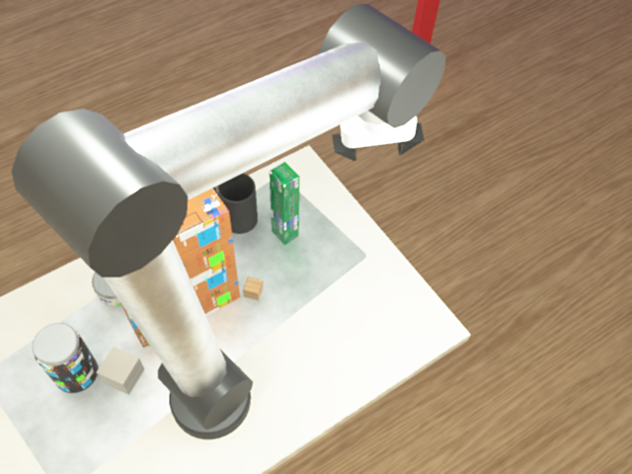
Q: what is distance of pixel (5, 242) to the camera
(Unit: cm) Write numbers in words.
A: two hundred thirty centimetres
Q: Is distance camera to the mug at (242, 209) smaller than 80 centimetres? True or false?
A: false
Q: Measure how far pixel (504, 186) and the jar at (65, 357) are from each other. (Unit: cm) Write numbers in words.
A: one hundred eighty-five centimetres
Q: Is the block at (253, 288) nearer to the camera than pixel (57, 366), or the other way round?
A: pixel (57, 366)
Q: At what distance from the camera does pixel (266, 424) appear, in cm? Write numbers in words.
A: one hundred sixteen centimetres
